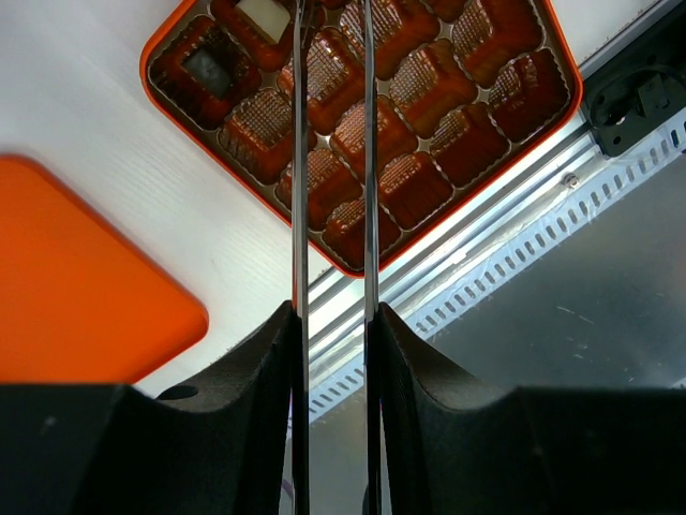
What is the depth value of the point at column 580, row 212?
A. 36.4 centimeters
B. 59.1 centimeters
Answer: A
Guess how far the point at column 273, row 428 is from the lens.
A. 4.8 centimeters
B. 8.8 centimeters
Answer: B
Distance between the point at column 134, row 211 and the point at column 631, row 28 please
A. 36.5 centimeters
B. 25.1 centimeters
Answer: A
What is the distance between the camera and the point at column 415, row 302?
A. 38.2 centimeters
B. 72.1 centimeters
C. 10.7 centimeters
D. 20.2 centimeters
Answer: A
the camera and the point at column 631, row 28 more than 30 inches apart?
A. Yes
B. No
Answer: B
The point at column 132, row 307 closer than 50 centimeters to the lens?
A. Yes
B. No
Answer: A
